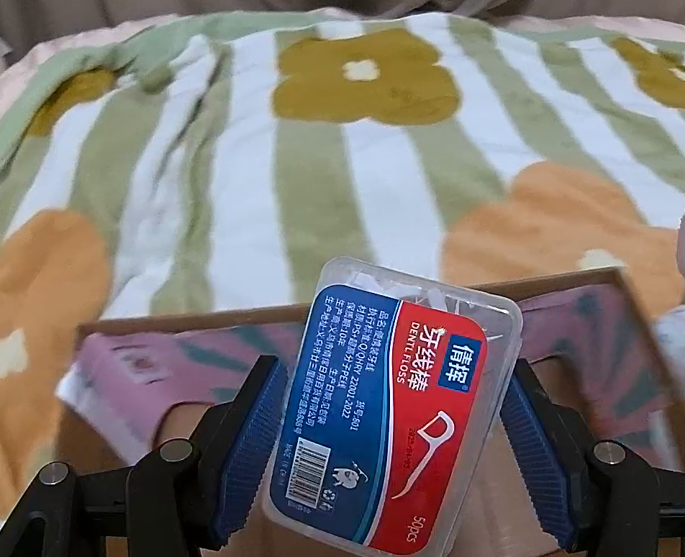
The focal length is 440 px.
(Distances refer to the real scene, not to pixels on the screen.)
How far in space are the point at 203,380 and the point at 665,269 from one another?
383 mm

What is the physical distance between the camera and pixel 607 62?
22.78 inches

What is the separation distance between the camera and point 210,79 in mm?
574

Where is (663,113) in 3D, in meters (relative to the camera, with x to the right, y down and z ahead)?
(0.446, -0.232, 0.474)

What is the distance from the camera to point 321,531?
0.105 meters

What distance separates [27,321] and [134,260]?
0.404ft

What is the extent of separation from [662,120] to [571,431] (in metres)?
0.593

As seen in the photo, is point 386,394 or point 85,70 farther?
point 85,70

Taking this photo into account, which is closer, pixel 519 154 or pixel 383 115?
pixel 519 154

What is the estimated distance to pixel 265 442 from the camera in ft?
0.336

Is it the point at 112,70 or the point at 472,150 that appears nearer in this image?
the point at 472,150

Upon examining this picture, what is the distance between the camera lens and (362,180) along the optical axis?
16.37 inches

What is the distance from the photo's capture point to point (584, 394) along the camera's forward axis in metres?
0.264

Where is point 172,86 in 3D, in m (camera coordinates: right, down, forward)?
(-0.240, -0.257, 0.539)

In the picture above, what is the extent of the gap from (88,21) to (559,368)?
3.344 feet

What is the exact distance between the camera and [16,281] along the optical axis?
1.107 ft

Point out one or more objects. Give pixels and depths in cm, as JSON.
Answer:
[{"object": "fleece blanket", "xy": [221, 174], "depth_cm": 43.4}, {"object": "floss box", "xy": [394, 419], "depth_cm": 10.1}, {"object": "cardboard box", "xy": [646, 332], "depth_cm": 19.4}]

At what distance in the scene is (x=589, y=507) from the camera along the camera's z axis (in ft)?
0.204
